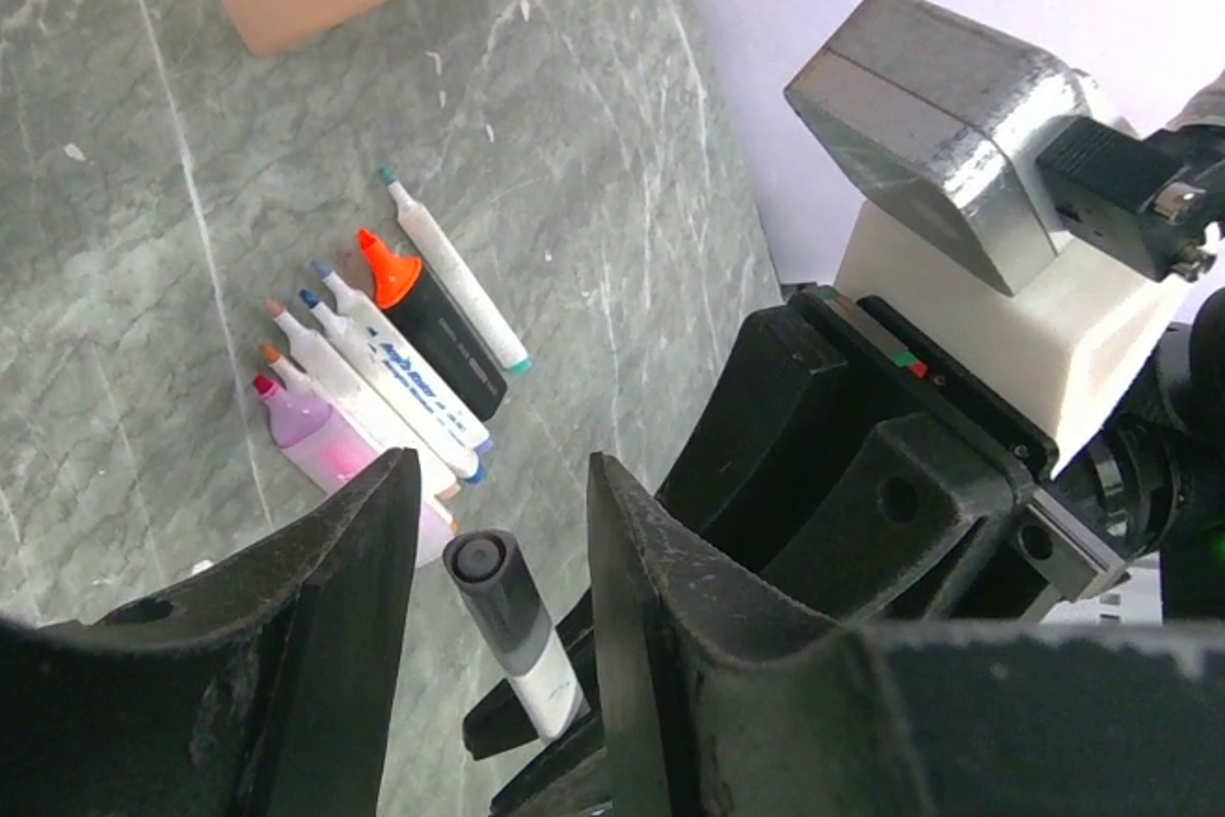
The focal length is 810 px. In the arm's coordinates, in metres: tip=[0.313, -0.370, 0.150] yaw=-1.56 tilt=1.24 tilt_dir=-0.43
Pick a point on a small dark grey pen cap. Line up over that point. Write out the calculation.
Small dark grey pen cap: at (486, 564)
Spot straight below the gripper: (140, 473)
Error right in the image ≈ -0.016 m (measured parallel to the ground, though from here the point appears right of the landing spot)
Error up in the image ≈ -0.016 m
Image right, in the arm's axes = (cos(yaw), sin(yaw)) = (cos(-1.56), sin(-1.56)) = (0.011, -1.000)
Image up, in the arm's axes = (-sin(yaw), cos(yaw)) = (1.000, 0.011)
Move = error right · image right + error up · image up = -0.016 · (0.011, -1.000) + (-0.016) · (1.000, 0.011) = (-0.016, 0.016) m
Goal = tip + move = (0.313, -0.370) + (-0.016, 0.016) = (0.297, -0.354) m
Distance to move = √((-0.016)² + 0.016²) = 0.023 m
Already lined up (within 0.02 m)? 0.023 ≥ 0.02, so no
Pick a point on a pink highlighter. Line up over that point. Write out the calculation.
Pink highlighter: at (321, 443)
Spot straight below the gripper: (140, 473)
Error right in the image ≈ 0.052 m
Error up in the image ≈ 0.011 m
Image right, in the arm's axes = (cos(yaw), sin(yaw)) = (cos(-1.56), sin(-1.56)) = (0.011, -1.000)
Image up, in the arm's axes = (-sin(yaw), cos(yaw)) = (1.000, 0.011)
Move = error right · image right + error up · image up = 0.052 · (0.011, -1.000) + 0.011 · (1.000, 0.011) = (0.012, -0.052) m
Goal = tip + move = (0.313, -0.370) + (0.012, -0.052) = (0.325, -0.422) m
Distance to move = √(0.012² + (-0.052)²) = 0.053 m
Already lined up (within 0.02 m)? 0.053 ≥ 0.02, so no
